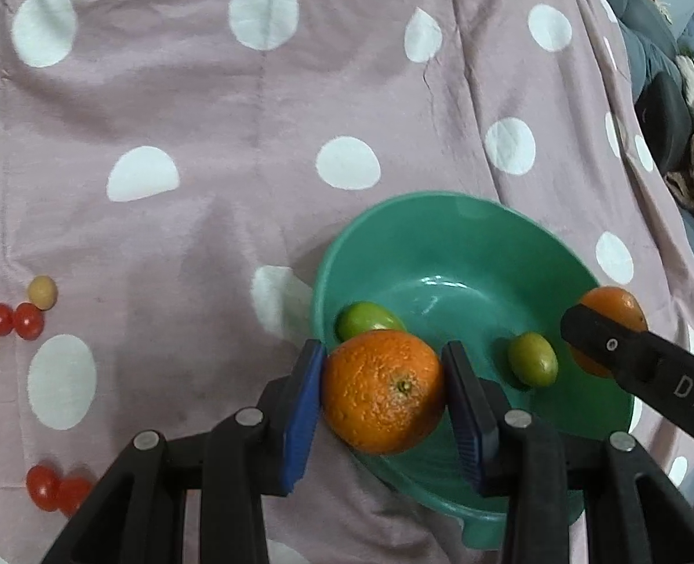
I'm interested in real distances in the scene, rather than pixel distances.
### Work out how far the point at column 174, row 159 is from the point at column 520, row 207.
The distance is about 0.361 m.

### Work out how far the point at column 530, row 168 is from the green bowl at pixel column 446, row 242.
The distance is about 0.204 m.

### Work out how far the point at column 614, row 44 is from the point at column 362, row 154.
The distance is about 0.533 m.

### Work out how far the point at column 170, row 370 is from the point at column 398, row 251.
The distance is about 0.172 m.

### What's the depth of the green bowl at pixel column 446, row 242 in this frame?
It's roughly 0.251 m from the lens.

### Find the distance between the point at column 530, row 168 and the camera.
About 0.358 m.

